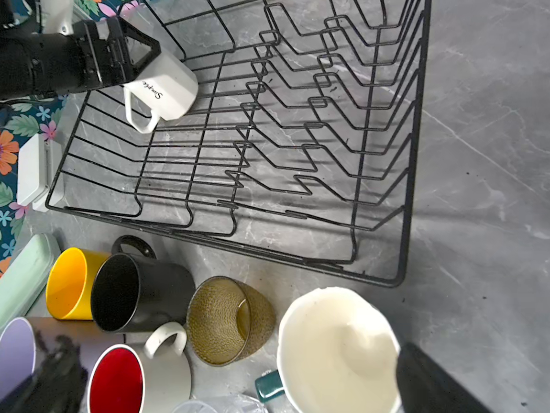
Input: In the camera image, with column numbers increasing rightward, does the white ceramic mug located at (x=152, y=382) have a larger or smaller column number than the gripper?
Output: smaller
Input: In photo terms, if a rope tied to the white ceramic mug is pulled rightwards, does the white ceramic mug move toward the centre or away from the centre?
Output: toward the centre
